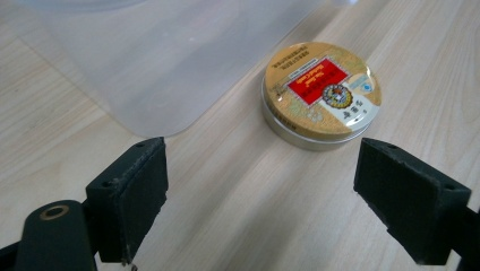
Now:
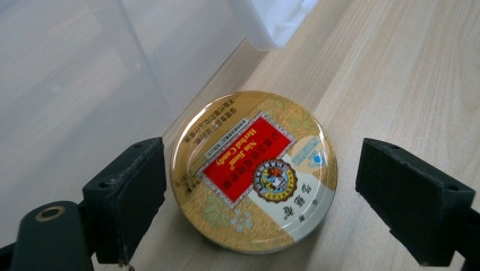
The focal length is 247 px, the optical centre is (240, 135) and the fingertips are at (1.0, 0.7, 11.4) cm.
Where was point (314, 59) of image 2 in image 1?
[359, 36]
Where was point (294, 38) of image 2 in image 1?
[346, 19]
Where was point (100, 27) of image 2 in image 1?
out of view
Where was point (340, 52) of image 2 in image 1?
[379, 34]
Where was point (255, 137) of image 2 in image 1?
[322, 70]
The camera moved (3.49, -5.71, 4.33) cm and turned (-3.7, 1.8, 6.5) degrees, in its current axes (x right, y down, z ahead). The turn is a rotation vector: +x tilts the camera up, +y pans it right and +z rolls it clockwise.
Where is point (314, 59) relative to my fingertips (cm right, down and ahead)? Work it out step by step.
In image 1: (359, 36)
Lens distortion: small
Without the rotation = (359, 36) rotated by (3.7, -1.8, -6.5) degrees = (340, 6)
Disparity in y = 6 − 59 = -53 px
Pixels from centre = 6 − 135 = -129 px
Depth = (focal length × move down − pixels from centre × move ahead) / disparity = (247 × (-5.71) − (-129) × 4.33) / (-53) = (-1410.37 − (-558.57)) / (-53) = -851.8 / (-53) = 16.1 cm
Right of the camera = (x − centre x) × depth / focal length = (314 − 240) × 16.1 / 247 = 4.8 cm
Down from the camera = (y − centre y) × depth / focal length = (59 − 135) × 16.1 / 247 = -5.0 cm
Offset = (right, down, depth) − fingertips = (4.8, -5.0, 16.1) − (1.0, 0.7, 11.4) = (3.8, -5.7, 4.7) cm
Between the fingers? no
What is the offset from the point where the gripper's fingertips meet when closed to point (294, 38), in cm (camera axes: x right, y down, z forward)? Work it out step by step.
In image 1: (346, 19)
Lens distortion: small
Without the rotation = (346, 19) rotated by (3.7, -1.8, -6.5) degrees = (325, -11)
Disparity in y = -11 − 38 = -49 px
Pixels from centre = -11 − 135 = -146 px
Depth = (focal length × move down − pixels from centre × move ahead) / disparity = (247 × (-5.71) − (-146) × 4.33) / (-49) = (-1410.37 − (-632.18)) / (-49) = -778.19 / (-49) = 15.9 cm
Right of the camera = (x − centre x) × depth / focal length = (294 − 240) × 15.9 / 247 = 3.5 cm
Down from the camera = (y − centre y) × depth / focal length = (38 − 135) × 15.9 / 247 = -6.2 cm
Offset = (right, down, depth) − fingertips = (3.5, -6.2, 15.9) − (1.0, 0.7, 11.4) = (2.5, -6.9, 4.5) cm
Between the fingers? no
